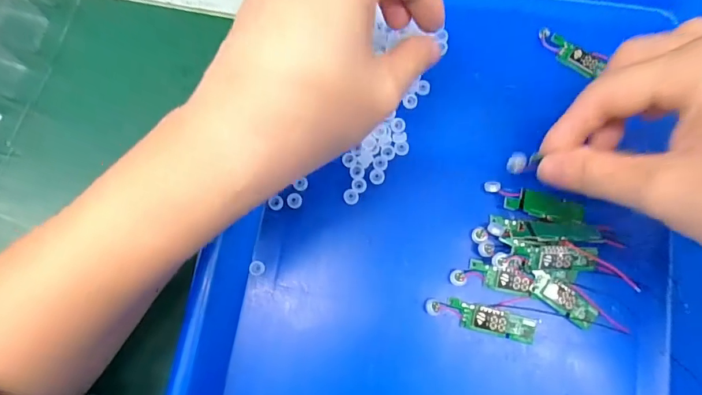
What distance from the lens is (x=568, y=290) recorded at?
0.670ft

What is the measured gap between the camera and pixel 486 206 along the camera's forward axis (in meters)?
0.22

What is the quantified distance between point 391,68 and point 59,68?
236 millimetres

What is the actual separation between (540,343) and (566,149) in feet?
0.31

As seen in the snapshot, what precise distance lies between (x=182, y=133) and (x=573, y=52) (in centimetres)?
21.0

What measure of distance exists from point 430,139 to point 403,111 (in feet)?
0.07

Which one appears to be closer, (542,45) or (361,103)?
(361,103)

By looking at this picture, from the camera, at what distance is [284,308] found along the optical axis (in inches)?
8.70

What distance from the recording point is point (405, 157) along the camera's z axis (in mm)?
227

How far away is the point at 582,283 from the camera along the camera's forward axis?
0.688ft

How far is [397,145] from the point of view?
0.744 ft

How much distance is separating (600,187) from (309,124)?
11.5 centimetres

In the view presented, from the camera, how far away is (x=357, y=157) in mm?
226

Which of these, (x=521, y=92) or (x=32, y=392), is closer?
(x=32, y=392)

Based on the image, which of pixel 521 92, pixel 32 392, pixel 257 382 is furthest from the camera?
pixel 521 92

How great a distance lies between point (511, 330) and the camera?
20.2 centimetres

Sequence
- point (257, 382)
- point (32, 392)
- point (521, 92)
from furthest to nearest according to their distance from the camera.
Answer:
1. point (521, 92)
2. point (257, 382)
3. point (32, 392)

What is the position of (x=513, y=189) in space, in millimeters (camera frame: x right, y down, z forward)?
(84, -4, 218)

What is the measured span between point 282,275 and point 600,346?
6.39 inches

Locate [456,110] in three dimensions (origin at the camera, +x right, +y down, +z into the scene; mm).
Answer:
(59, -48, 233)

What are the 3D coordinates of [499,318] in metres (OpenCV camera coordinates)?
(0.072, 0.058, 0.203)

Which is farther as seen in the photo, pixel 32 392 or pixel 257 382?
pixel 257 382

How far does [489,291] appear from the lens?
21.1 cm
